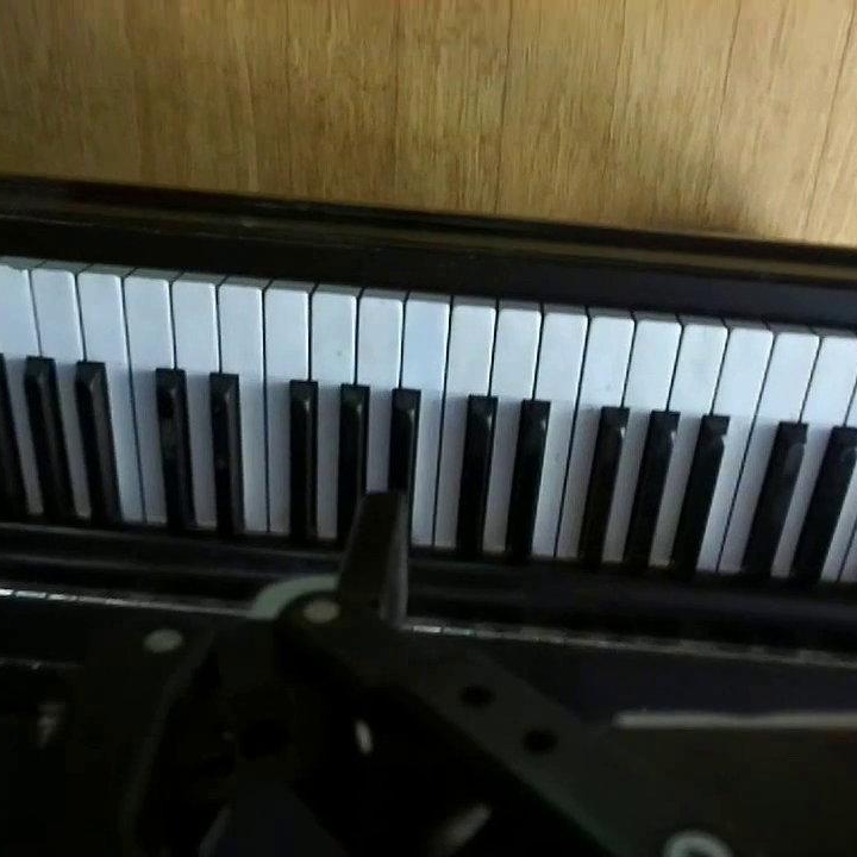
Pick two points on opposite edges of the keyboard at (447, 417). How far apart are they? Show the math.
True size ≈ 19.2 cm
Edges: (435, 560), (464, 218)
Size in the image = √((464 - 435)² + (560 - 218)²) = 343 px
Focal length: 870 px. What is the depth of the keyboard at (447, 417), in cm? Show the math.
Distance = focal length × true size / size in the image = 870 × 19.2 / 343 = 48.7 cm
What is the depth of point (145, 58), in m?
1.106
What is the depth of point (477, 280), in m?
0.447
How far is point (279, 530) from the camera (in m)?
0.498
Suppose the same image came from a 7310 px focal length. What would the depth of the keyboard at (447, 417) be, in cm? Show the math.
Distance = focal length × true size / size in the image = 7310 × 19.2 / 343 = 409.2 cm
